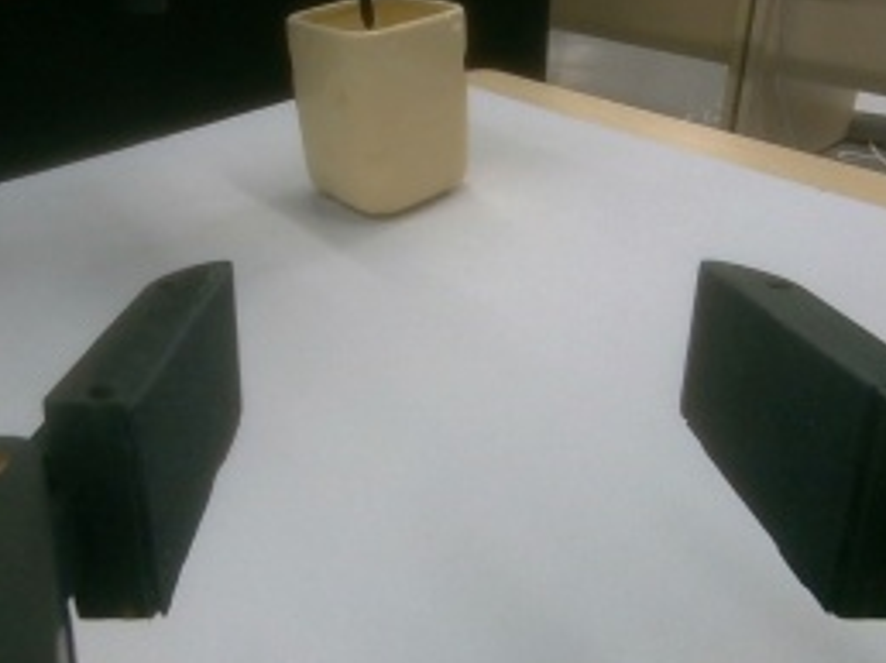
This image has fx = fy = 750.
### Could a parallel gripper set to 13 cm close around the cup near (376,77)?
Yes.

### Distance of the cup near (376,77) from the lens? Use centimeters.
About 39.6 cm.

